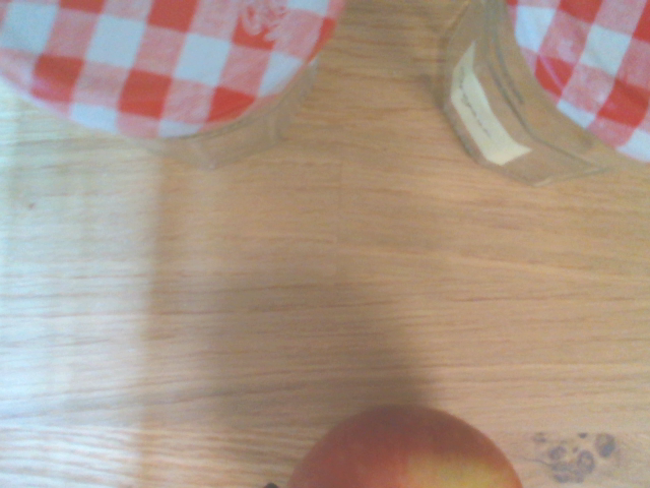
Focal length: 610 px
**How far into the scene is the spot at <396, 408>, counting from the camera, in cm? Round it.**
Around 18 centimeters.

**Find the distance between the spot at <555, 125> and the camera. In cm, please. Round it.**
Around 15 centimeters.

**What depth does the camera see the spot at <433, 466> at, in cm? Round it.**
Around 16 centimeters.

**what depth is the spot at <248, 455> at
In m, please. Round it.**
Around 0.22 meters.

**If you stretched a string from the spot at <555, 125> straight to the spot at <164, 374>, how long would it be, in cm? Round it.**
Around 15 centimeters.

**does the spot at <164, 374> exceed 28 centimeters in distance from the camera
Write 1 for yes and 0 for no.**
0

